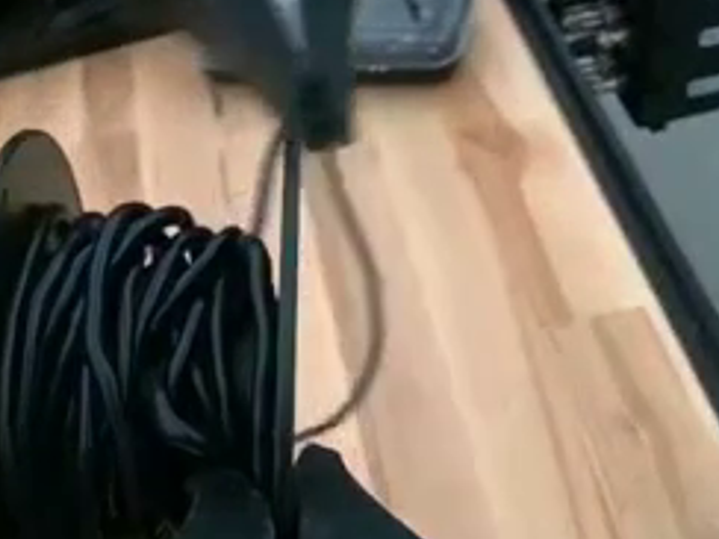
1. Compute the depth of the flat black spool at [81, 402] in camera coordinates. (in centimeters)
11.8
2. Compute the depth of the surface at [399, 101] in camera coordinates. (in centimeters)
59.0
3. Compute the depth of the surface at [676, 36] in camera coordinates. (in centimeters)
72.0
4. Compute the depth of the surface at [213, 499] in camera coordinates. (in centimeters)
9.1
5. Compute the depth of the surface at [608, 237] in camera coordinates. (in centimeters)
50.7
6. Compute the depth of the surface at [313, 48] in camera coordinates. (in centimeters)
20.7
